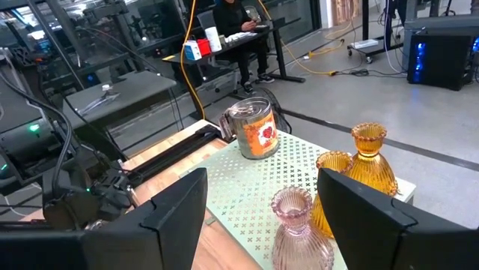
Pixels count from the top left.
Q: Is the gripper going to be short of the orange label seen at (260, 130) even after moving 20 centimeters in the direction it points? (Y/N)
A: Y
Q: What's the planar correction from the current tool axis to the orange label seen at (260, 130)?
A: 1.6 centimeters to the right / 8.4 centimeters down
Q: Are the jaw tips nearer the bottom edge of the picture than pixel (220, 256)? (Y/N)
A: N
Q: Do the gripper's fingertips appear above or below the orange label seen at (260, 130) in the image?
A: below
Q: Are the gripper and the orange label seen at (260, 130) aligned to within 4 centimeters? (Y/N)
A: N
